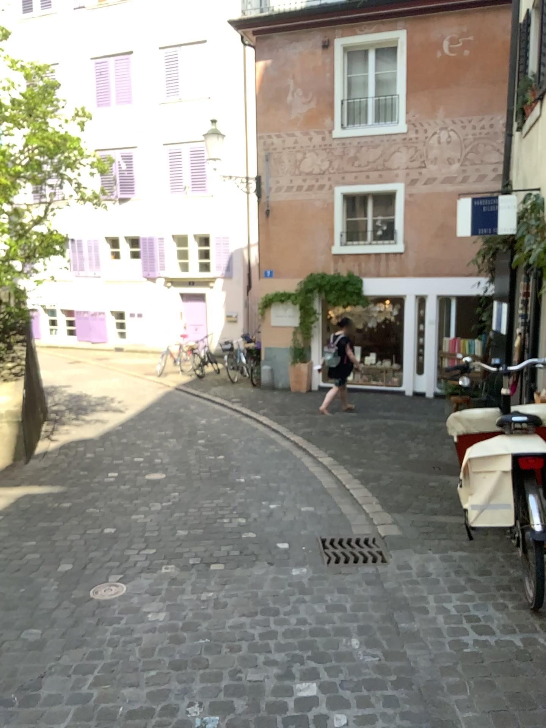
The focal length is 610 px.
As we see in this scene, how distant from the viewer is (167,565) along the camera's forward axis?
3.57m

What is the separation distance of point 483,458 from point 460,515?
1.62 m

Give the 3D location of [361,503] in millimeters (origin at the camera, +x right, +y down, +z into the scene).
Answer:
(672, 1092, 4711)

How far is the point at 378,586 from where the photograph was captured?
325cm

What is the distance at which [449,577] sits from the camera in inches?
130

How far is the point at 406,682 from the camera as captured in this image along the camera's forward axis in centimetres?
236

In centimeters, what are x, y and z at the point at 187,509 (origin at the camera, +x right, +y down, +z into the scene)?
(-66, 112, 462)

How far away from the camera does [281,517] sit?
4.41 meters

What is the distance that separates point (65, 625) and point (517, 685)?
201 centimetres

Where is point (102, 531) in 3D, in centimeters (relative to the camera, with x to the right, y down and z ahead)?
(-118, 116, 418)

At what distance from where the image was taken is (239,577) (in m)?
3.40

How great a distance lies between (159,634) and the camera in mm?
2795

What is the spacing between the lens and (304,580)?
336 cm

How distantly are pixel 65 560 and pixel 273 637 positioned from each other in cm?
159

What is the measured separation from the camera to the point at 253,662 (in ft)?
8.32
